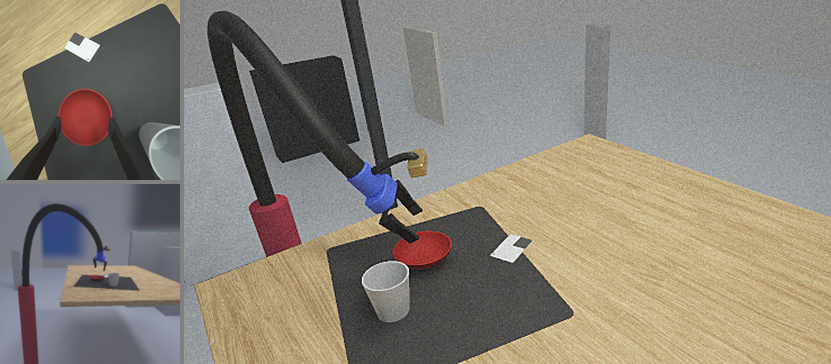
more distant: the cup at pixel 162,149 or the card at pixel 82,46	card
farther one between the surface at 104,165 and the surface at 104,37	surface at 104,37
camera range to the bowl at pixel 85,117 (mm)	221
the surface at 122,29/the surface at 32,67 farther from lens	surface at 32,67
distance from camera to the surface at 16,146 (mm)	250
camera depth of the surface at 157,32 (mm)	219
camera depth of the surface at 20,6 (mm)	316
